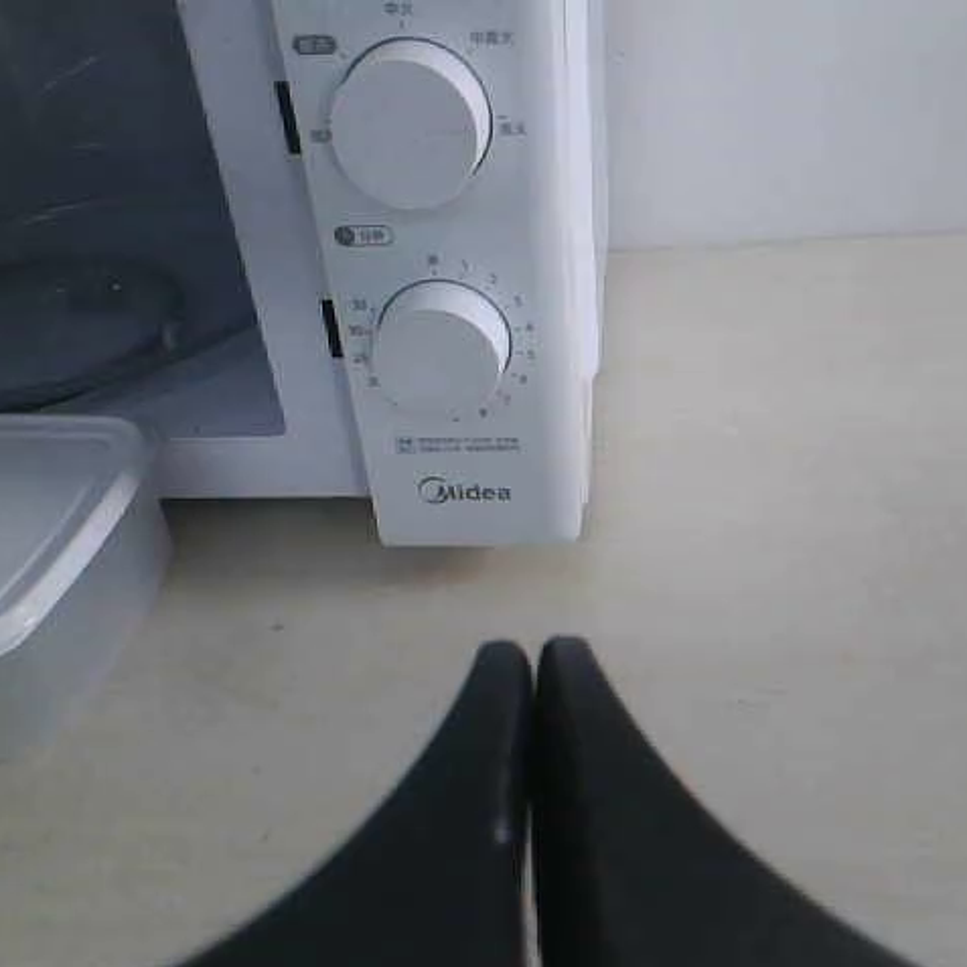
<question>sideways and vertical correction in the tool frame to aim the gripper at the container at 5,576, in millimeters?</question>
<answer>Left: 177 mm, down: 89 mm</answer>
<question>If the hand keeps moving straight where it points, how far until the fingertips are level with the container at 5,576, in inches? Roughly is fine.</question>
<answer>8 in</answer>
